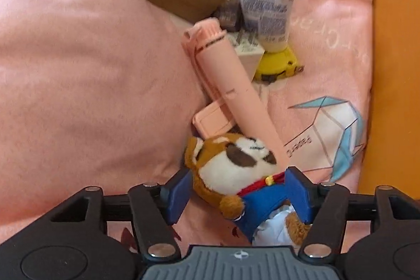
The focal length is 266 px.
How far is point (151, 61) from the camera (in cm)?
18.2
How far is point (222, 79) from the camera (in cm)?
21.6
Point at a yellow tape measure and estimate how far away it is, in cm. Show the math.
Position in the image: (274, 65)
Edges: (271, 52), (279, 78)
Apparent size = sqrt((279 - 271)^2 + (78 - 52)^2) = 27 px
True size ≈ 2.9 cm
Distance = focal length * true size / apparent size = 266 * 2.9 / 27 = 28.6 cm
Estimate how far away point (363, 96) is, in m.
0.275
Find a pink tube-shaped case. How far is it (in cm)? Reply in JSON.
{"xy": [230, 83], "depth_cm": 21.6}
